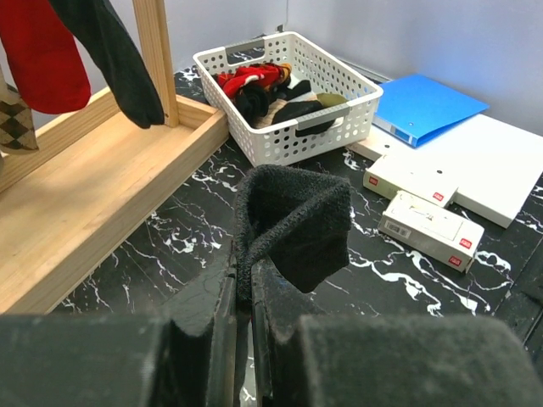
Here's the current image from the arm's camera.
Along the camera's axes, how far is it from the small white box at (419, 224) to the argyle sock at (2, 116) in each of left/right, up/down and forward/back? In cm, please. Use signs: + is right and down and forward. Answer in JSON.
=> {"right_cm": -51, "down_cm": -13, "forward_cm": -1}
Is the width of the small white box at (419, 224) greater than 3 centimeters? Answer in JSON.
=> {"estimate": true}
